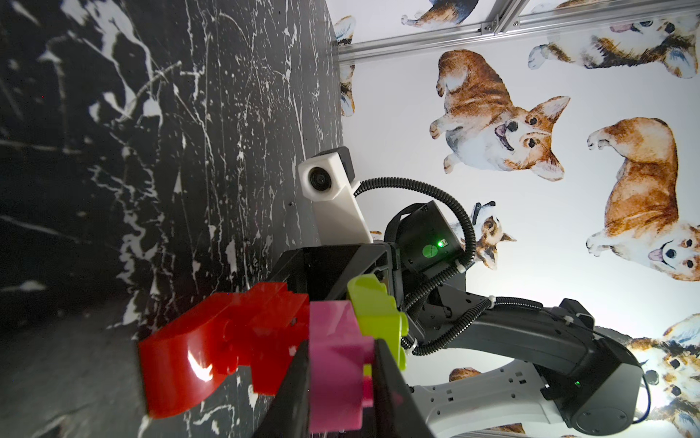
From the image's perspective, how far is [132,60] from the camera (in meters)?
0.098

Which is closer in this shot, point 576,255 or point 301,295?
point 301,295

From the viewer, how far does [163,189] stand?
0.363ft

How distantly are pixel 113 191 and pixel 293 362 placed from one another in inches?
3.42

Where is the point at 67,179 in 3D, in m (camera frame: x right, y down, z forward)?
(-0.086, -0.010, 0.077)

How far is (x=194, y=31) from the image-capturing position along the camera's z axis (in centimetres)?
13.3

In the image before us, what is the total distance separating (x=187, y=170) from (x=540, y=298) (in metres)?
0.867

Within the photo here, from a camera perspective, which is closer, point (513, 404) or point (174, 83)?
point (174, 83)

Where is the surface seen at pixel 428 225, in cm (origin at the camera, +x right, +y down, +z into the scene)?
(8.1, 1.0, 22.9)

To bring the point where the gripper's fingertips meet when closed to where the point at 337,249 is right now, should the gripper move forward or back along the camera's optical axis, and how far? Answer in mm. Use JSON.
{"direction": "forward", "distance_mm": 93}

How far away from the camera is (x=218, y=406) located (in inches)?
5.60

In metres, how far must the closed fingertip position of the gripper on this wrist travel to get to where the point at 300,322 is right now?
0.025

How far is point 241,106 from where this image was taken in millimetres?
177

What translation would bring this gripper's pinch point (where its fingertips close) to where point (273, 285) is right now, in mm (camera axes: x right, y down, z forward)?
(-40, -11, 49)

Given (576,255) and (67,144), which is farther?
(576,255)

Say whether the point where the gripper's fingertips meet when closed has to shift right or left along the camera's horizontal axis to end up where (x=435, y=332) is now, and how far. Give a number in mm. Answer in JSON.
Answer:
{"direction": "right", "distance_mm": 101}

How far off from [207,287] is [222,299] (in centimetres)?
1.5

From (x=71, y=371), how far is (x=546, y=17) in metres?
0.985

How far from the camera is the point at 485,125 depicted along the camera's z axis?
690 millimetres

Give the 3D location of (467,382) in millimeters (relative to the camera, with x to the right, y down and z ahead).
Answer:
(201, 251, 389)

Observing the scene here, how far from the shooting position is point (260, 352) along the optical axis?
0.353 feet

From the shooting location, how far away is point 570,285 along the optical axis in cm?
66.3

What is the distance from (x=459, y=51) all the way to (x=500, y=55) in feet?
0.366

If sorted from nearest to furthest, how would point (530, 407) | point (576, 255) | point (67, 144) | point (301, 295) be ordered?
point (67, 144)
point (301, 295)
point (530, 407)
point (576, 255)

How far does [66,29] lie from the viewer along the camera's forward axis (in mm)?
78

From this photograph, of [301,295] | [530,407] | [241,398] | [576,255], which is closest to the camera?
[301,295]

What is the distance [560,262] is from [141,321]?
2.912ft
